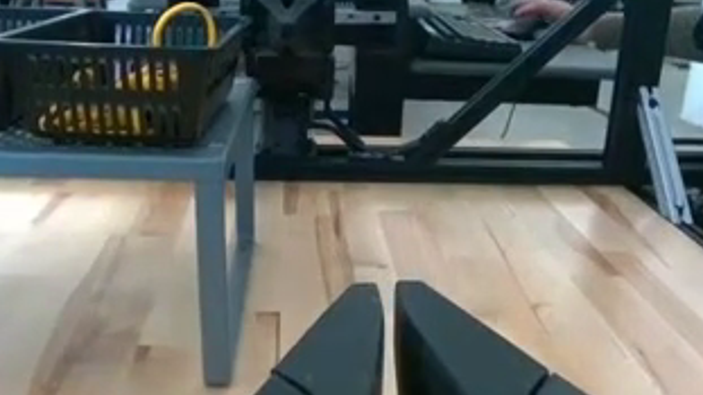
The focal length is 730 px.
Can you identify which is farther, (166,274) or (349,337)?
(166,274)

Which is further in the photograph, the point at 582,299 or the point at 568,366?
the point at 582,299

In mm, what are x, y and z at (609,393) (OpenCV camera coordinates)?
(148, 114, 431)

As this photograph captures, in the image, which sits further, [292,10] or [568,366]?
[292,10]

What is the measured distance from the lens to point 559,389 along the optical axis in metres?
0.072

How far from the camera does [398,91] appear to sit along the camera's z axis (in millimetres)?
1090

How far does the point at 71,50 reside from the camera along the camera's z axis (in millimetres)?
414

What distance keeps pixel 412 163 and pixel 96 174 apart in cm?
43.0

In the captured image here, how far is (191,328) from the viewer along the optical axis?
18.71 inches

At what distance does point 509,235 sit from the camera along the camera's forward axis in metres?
0.649

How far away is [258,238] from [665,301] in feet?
1.048

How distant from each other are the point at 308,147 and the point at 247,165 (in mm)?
136

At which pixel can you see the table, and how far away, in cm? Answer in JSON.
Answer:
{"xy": [498, 253], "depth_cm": 61.1}

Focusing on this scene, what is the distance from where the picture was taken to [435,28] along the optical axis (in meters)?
1.153

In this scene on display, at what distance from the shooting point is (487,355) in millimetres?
80

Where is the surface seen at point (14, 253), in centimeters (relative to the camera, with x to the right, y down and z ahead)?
(-26.5, 4.4, 56.4)

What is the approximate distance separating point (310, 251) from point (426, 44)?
23.50 inches

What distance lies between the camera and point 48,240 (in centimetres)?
59.0
